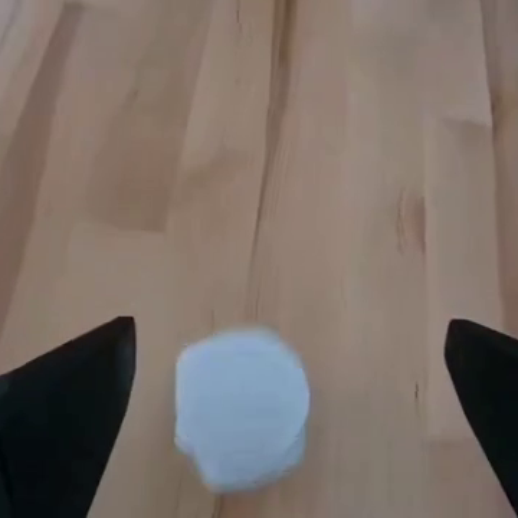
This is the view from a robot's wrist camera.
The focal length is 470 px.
<question>What is the projected distance from the fingertips to the cap along the approach direction?</question>
<answer>1.1 centimetres</answer>
<question>how much do i slide the jaws over and up or down so they're lined up on the cap
A. left by 1.4 centimetres / up by 3.3 centimetres B. left by 1.4 centimetres / down by 3.3 centimetres</question>
<answer>B</answer>
